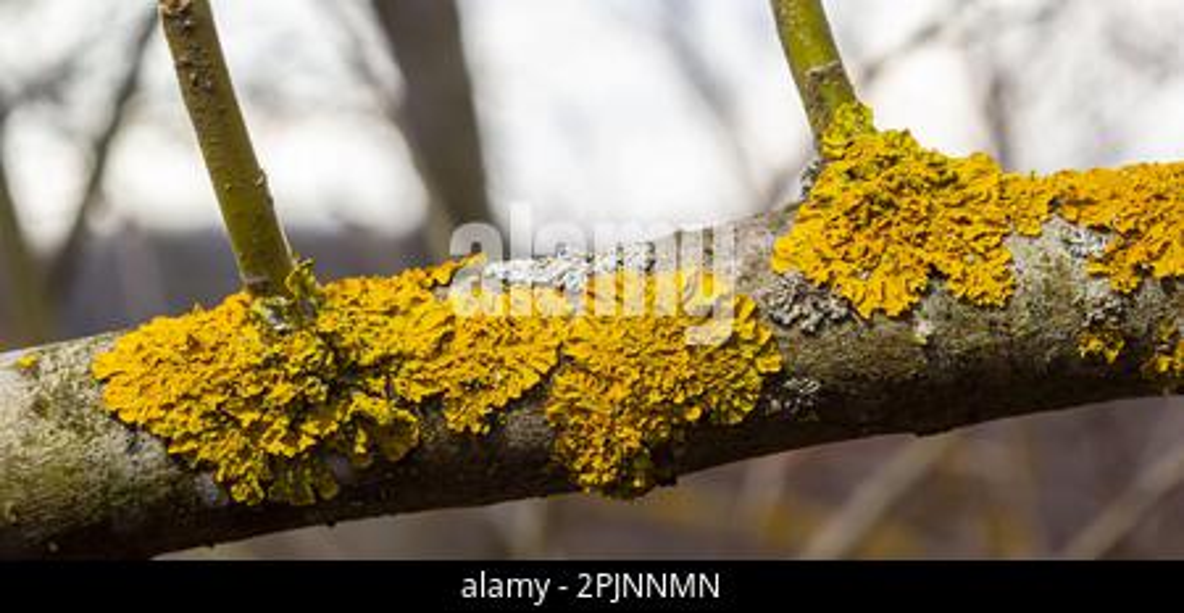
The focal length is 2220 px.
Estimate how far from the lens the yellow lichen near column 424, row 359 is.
31.5 cm
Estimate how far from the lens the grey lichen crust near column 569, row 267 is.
32.4 cm
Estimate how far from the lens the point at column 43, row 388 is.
31.1 cm
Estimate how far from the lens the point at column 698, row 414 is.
30.9 cm
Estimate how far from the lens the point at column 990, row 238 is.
31.7 cm
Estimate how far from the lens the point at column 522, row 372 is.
31.3 cm
